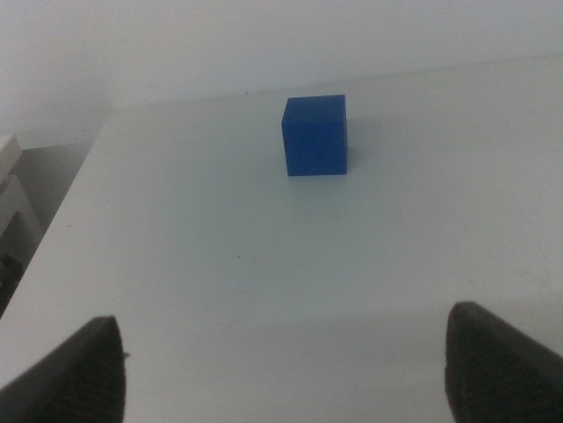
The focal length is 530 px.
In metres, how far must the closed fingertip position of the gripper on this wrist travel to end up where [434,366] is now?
0.176

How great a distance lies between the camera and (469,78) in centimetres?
56.9

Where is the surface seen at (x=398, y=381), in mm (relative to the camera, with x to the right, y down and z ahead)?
(58, 84, 266)

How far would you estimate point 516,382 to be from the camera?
8.9 cm

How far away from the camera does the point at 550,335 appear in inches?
10.98

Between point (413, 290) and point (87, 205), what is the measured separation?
0.910 ft

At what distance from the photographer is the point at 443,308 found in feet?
0.996

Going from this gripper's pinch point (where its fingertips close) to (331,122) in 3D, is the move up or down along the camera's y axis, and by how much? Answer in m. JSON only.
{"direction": "up", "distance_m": 0.098}

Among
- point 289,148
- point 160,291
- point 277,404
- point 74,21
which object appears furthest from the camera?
point 74,21

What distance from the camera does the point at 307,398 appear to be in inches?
10.38

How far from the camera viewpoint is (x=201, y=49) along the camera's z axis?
1.883 ft

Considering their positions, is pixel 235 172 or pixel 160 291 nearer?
pixel 160 291

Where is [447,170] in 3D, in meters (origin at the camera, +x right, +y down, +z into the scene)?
(0.130, -0.032, 0.421)

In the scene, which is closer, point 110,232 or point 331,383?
point 331,383

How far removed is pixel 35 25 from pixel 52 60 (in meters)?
0.038

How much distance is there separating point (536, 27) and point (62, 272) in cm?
52.2

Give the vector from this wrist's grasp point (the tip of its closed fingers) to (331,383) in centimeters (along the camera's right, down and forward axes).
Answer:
(2.3, 5.6, 15.0)

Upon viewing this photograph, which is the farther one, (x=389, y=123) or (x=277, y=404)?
(x=389, y=123)

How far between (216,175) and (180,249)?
0.102 meters

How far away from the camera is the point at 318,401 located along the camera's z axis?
0.859ft

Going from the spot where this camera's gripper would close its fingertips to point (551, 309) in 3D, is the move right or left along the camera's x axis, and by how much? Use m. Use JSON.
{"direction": "right", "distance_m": 0.145}

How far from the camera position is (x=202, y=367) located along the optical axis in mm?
288

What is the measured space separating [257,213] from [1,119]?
38.6cm

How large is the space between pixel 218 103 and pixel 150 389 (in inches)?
15.05

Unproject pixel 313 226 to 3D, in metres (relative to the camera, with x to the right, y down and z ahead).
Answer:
(0.023, 0.011, 0.383)

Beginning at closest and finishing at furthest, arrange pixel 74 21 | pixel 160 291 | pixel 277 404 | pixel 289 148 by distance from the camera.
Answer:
pixel 277 404, pixel 160 291, pixel 289 148, pixel 74 21

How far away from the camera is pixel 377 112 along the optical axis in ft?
1.731
